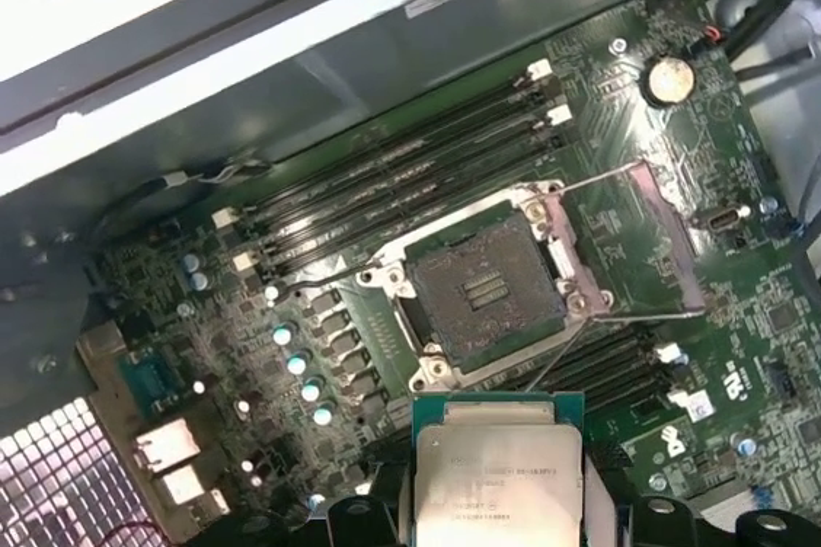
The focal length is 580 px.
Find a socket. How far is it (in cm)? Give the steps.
Pixel: (481, 287)
Opposite edges: (399, 327), (574, 249)
Size in pixels = √((574 − 399)² + (327 − 249)²) = 192 px
True size ≈ 8.7 cm
Distance from the camera = focal length × true size ÷ size in pixels = 580 × 8.7 ÷ 192 = 26.3 cm
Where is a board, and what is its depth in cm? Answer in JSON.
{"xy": [786, 325], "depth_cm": 27.1}
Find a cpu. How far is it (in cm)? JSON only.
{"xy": [498, 496], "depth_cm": 14.3}
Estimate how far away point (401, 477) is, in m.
0.13
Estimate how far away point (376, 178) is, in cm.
26.0
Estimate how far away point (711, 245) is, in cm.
26.8
